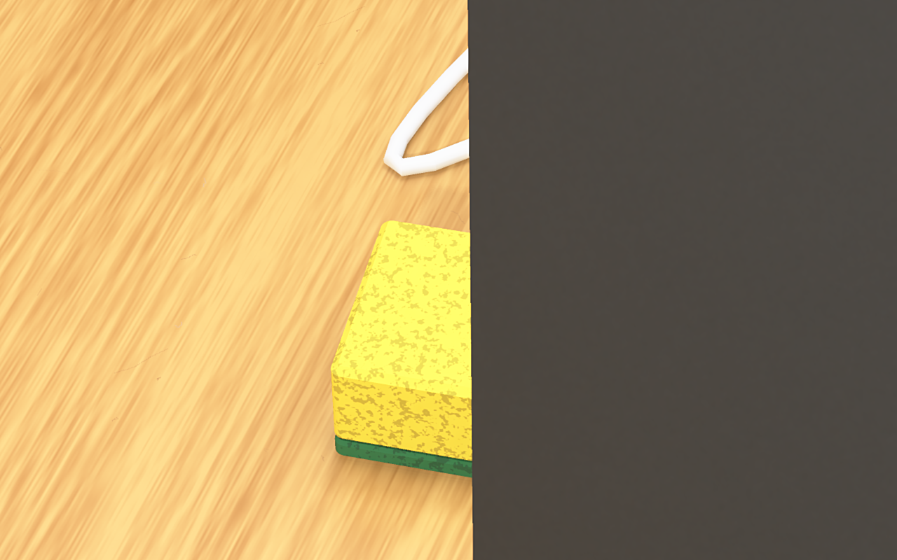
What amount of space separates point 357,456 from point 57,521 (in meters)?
0.082

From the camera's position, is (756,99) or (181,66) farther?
(181,66)

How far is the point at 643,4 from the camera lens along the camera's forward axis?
0.509 m

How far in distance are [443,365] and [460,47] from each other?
0.168m

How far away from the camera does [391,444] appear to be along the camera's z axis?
2.828 feet

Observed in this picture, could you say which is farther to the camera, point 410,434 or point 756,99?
point 410,434

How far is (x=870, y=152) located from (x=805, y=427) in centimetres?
6.8

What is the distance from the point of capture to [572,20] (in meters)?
0.530

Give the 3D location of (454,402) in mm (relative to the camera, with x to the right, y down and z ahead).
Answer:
(2, 32, 844)

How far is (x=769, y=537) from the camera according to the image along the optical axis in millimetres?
554

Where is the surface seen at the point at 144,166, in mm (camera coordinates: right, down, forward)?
(-90, -34, 950)

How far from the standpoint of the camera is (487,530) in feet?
2.150

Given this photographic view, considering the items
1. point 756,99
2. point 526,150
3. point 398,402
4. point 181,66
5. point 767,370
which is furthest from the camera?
point 181,66

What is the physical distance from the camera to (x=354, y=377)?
84.6 centimetres

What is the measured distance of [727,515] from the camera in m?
0.563

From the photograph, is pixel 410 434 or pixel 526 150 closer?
pixel 526 150

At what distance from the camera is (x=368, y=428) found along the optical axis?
33.82 inches

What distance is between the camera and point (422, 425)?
0.853 m

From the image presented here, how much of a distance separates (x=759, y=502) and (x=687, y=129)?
73 mm

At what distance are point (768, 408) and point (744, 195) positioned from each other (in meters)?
0.043

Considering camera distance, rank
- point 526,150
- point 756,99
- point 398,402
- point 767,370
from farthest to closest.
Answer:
point 398,402
point 526,150
point 767,370
point 756,99

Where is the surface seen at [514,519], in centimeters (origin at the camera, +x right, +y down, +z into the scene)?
(1.3, 4.8, 64.1)

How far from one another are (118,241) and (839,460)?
439mm
